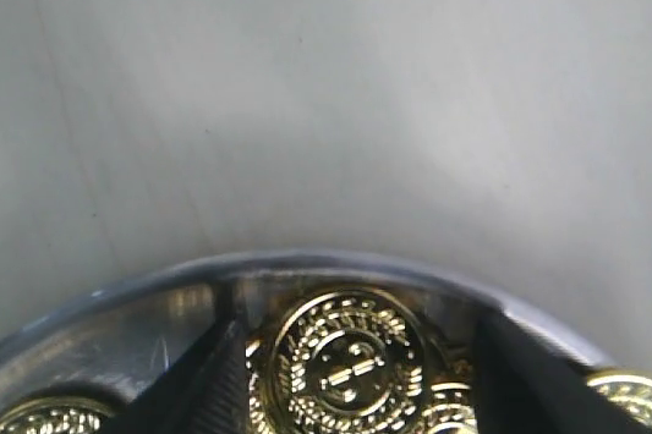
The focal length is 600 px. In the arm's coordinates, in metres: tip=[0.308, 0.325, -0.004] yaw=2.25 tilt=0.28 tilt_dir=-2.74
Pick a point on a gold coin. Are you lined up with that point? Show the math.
Gold coin: pixel (40, 427)
Going straight down, the gripper lands at: (357, 360)
Error right in the image: about -0.062 m
Error up in the image: about -0.013 m
Image right, in the arm's axes = (cos(yaw), sin(yaw)) = (cos(2.25), sin(2.25)) = (-0.628, 0.778)
Image up, in the arm's axes = (-sin(yaw), cos(yaw)) = (-0.778, -0.628)
Move = error right * image right + error up * image up = -0.062 * (-0.628, 0.778) + (-0.013) * (-0.778, -0.628) = (0.049, -0.040) m
New position = tip + move = (0.308, 0.325) + (0.049, -0.040) = (0.357, 0.285) m
Length of the move = sqrt(0.049^2 + (-0.040)^2) = 0.063 m
Lined up (within 0.02 m)? 0.063 >= 0.02, so no
